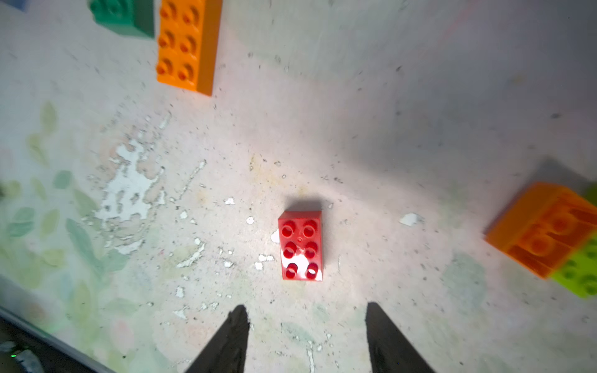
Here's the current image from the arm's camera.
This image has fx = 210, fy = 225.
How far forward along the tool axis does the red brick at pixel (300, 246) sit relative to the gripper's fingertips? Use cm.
Roughly 5.8 centimeters
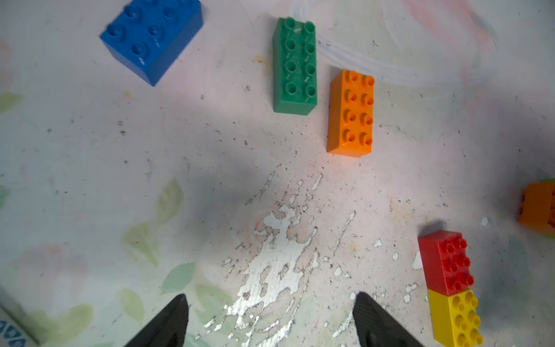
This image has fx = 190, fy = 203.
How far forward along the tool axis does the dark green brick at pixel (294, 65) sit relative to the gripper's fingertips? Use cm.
Roughly 11.2 centimeters
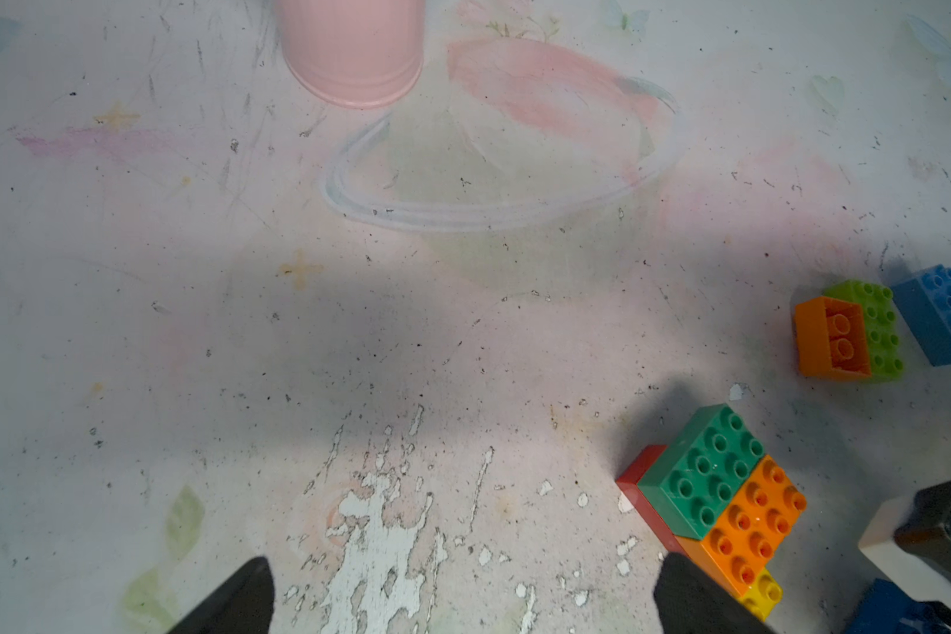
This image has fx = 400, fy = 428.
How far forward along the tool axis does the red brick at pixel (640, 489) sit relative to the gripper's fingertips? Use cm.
Roughly 9.4 centimeters
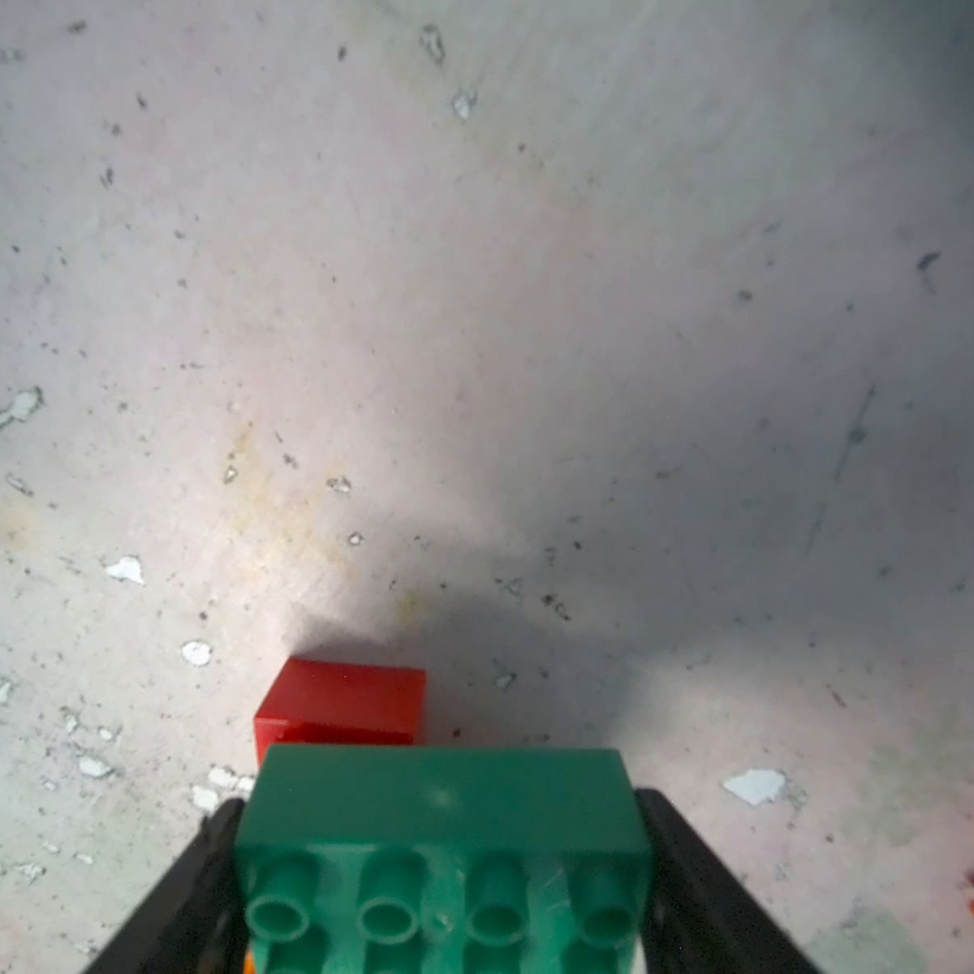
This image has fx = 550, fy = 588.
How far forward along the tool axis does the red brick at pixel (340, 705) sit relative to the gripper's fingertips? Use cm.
Roughly 1.9 centimeters
